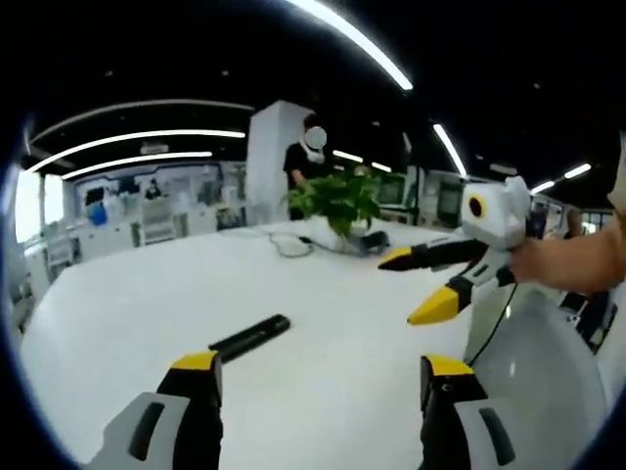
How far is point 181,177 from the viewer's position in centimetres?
254.4

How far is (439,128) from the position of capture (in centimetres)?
260.7

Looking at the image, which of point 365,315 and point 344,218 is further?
point 344,218

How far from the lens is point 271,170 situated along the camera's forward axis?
2.33 meters

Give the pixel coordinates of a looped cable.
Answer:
[284, 243]

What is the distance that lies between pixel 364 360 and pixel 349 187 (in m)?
0.57

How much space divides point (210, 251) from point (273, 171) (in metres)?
1.88

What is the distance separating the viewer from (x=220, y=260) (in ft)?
1.97

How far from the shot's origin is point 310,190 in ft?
2.38

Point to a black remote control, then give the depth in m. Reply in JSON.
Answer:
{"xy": [249, 337], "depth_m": 0.300}

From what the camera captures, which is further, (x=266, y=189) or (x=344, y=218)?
(x=266, y=189)

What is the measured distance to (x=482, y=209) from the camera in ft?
0.55

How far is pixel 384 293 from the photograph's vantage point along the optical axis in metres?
0.47

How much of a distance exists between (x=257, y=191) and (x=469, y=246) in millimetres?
2613

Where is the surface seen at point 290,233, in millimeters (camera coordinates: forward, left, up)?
(956, 148, 61)

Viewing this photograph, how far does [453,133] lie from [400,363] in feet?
13.20

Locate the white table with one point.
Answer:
(147, 303)

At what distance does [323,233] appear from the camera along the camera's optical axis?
0.80m

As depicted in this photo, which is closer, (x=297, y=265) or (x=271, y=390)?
(x=271, y=390)

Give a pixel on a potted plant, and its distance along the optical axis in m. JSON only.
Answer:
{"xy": [337, 201], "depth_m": 0.707}

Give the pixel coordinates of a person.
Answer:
(311,157)

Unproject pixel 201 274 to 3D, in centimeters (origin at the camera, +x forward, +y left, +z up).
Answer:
(50.8, 33.5, -7.8)
